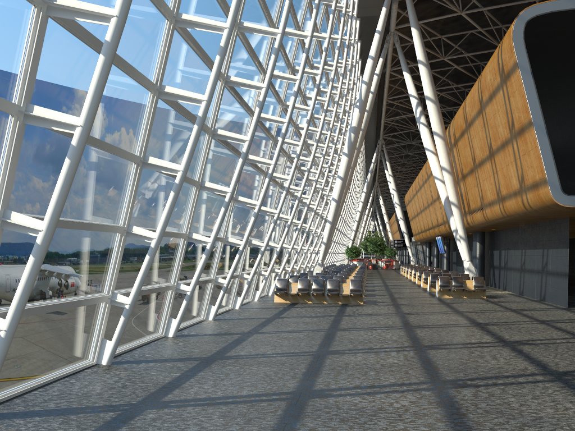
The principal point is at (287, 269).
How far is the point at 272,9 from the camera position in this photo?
12319mm

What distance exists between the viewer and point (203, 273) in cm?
1242

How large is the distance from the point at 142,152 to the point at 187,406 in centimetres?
406

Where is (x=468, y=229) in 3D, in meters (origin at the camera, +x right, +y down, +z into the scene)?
(9.47, -2.06, 25.89)

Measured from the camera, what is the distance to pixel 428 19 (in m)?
28.1

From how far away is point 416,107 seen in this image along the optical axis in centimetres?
2723

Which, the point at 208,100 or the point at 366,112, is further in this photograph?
the point at 366,112

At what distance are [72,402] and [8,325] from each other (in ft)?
4.35

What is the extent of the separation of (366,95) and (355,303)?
11.0 metres

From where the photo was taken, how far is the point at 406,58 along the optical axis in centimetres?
3838

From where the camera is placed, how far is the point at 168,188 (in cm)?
912

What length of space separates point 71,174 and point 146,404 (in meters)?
2.75

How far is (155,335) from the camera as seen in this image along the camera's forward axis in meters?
10.4

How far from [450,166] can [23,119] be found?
21.4 m

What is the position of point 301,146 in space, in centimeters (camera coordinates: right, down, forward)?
(45, -382, 1542)

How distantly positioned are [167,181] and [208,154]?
1708mm

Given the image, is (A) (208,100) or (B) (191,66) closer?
(A) (208,100)

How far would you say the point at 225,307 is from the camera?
15.4 metres

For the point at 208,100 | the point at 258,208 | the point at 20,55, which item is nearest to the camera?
the point at 20,55

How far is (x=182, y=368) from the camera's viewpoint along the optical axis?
772 centimetres

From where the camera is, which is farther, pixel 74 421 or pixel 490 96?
pixel 490 96

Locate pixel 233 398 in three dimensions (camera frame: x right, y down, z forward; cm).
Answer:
(-66, 160, 610)

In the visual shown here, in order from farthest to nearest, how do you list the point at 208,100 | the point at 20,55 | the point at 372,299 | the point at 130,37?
1. the point at 372,299
2. the point at 208,100
3. the point at 130,37
4. the point at 20,55
